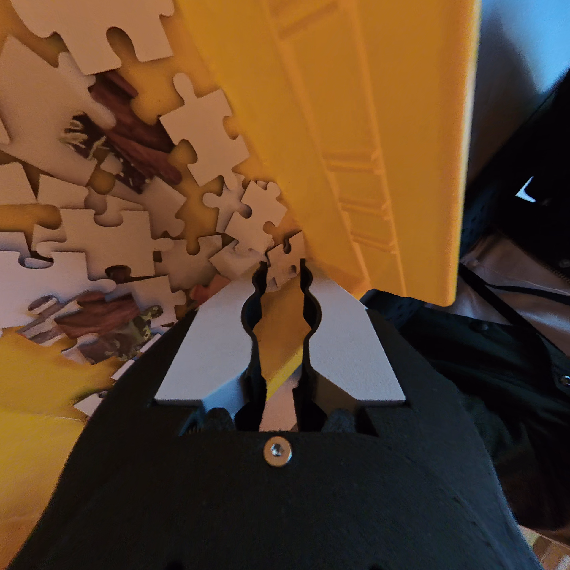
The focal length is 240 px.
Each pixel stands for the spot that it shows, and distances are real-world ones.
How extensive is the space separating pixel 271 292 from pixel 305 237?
0.05 m

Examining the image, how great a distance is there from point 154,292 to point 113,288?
0.75 inches

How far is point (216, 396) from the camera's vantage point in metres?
0.07

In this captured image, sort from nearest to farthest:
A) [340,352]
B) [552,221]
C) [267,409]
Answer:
1. [340,352]
2. [267,409]
3. [552,221]

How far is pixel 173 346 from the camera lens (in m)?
0.08

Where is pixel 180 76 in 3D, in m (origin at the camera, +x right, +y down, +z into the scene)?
(-0.044, -0.088, 0.101)

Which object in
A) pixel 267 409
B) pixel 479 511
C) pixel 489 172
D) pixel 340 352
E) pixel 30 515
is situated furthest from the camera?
pixel 489 172

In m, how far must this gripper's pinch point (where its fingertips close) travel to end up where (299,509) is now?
0.12

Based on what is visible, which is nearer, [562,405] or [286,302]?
[286,302]

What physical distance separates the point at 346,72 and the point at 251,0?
0.122 ft

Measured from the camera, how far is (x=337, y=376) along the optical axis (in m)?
0.07

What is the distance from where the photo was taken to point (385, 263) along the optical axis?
137 mm

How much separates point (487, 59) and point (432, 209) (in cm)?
25.5

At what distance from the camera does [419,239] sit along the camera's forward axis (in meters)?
0.11

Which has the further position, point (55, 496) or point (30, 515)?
point (30, 515)

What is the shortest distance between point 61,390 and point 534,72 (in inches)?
20.89

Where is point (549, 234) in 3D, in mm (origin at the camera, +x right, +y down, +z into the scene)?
(389, -75, 352)

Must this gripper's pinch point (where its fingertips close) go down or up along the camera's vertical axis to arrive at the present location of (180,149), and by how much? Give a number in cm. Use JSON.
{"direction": "up", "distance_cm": 5.0}

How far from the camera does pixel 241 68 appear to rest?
97 mm

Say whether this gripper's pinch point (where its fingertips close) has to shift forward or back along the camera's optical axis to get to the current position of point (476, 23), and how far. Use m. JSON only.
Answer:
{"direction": "back", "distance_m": 0.102}

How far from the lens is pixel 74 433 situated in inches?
5.31

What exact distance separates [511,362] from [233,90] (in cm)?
41.1

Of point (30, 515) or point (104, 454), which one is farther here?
point (30, 515)

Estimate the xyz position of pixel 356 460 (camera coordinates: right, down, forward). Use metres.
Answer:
(0.015, 0.036, 0.049)

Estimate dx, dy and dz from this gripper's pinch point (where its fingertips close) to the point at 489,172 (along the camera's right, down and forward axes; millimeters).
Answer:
(257, -127, 148)

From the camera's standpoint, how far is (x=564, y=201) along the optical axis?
355mm

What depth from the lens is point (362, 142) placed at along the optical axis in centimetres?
8.6
